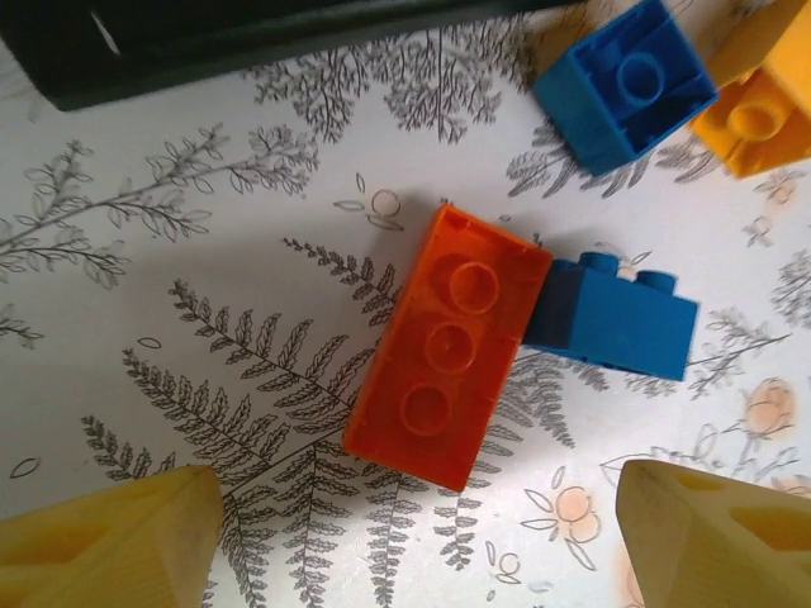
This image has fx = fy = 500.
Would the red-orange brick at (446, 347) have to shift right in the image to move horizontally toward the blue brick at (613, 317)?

Yes.

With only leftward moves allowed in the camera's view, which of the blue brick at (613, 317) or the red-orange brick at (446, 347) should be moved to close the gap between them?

The blue brick.

